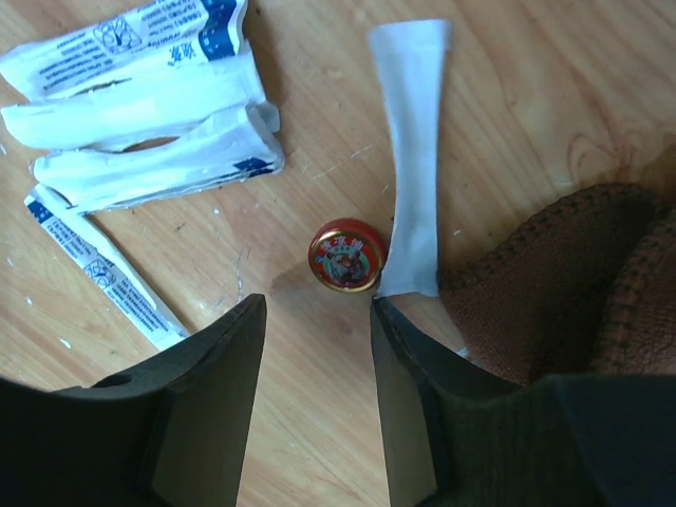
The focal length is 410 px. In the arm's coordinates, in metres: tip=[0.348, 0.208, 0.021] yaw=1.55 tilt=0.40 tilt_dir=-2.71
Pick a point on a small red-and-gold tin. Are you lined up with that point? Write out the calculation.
Small red-and-gold tin: at (345, 254)
Spot straight below the gripper: (320, 296)
Error right in the image ≈ 0.011 m
Error up in the image ≈ 0.023 m
Image right, in the arm's axes = (cos(yaw), sin(yaw)) = (cos(1.55), sin(1.55)) = (0.021, 1.000)
Image up, in the arm's axes = (-sin(yaw), cos(yaw)) = (-1.000, 0.021)
Move = error right × image right + error up × image up = 0.011 × (0.021, 1.000) + 0.023 × (-1.000, 0.021) = (-0.023, 0.011) m
Goal = tip + move = (0.348, 0.208) + (-0.023, 0.011) = (0.325, 0.219) m
Length of the move = √((-0.023)² + 0.011²) = 0.025 m
Lined up (within 0.02 m)? 0.025 ≥ 0.02, so no
